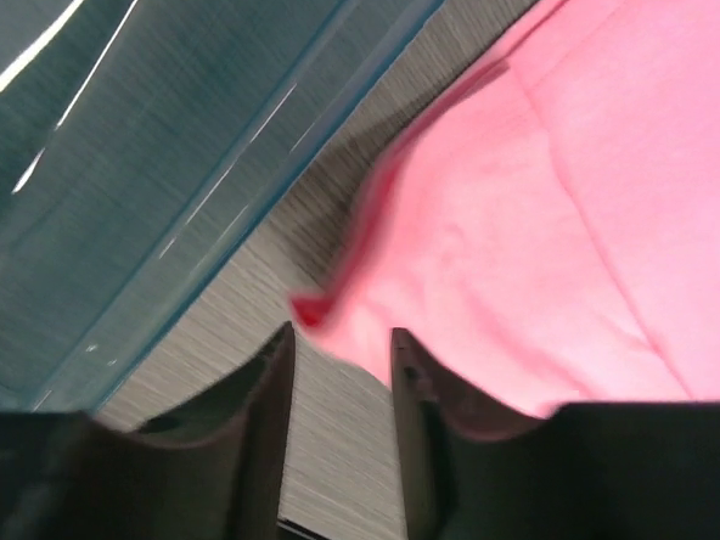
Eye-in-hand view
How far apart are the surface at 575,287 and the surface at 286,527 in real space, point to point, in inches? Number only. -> 9.1
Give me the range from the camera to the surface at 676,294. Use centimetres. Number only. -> 25.8
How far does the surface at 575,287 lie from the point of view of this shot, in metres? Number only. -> 0.240
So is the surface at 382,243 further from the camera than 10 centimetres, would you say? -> yes
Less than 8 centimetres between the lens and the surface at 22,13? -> no
